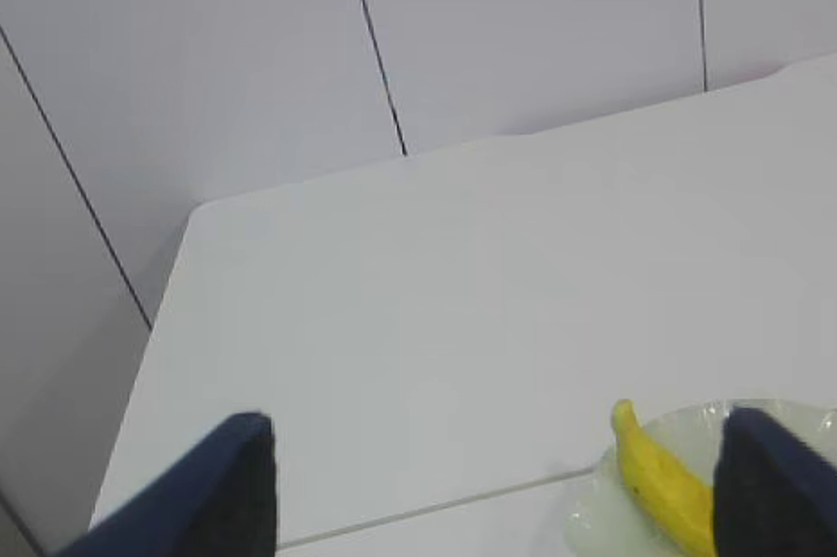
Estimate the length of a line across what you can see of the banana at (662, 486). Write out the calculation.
Real span ≈ 3.6 cm
Edges: (641, 507), (683, 468)
Span in the image = √((683 − 641)² + (507 − 468)²) = 57 px
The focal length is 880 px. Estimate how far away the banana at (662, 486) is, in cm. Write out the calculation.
Depth = focal length × real span / span in the image = 880 × 3.6 / 57 = 55.6 cm
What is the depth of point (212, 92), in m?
1.086
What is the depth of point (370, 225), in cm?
102.5
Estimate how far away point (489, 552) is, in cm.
59.6
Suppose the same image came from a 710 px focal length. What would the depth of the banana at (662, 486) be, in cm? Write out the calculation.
Depth = focal length × real span / span in the image = 710 × 3.6 / 57 = 44.8 cm
